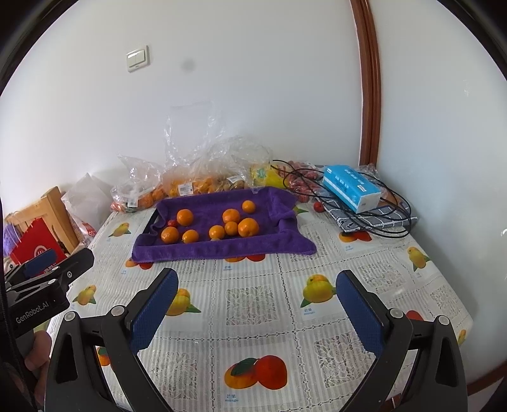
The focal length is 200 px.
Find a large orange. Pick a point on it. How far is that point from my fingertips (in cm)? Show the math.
Where the fingertips would meet: pixel (258, 269), depth ≈ 12.9 cm
Large orange: pixel (249, 226), depth ≈ 40.1 cm
Forward = object depth - fingertip depth = 40.1 - 12.9 = 27.2 cm
Right of the fingertips ≈ -1.8 cm
Down from the fingertips ≈ -1.4 cm
Total distance = sqrt(forward^2 + right^2 + down^2) = sqrt(27.2^2 + (-1.8)^2 + (-1.4)^2) = 27.3 cm
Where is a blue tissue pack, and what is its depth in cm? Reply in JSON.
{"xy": [351, 186], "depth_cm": 44.0}
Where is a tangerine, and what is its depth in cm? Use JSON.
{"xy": [185, 218], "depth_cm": 45.5}
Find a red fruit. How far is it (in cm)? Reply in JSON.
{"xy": [317, 206], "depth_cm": 47.9}
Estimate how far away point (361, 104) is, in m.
0.567
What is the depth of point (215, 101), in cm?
55.5
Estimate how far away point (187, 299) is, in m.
0.304
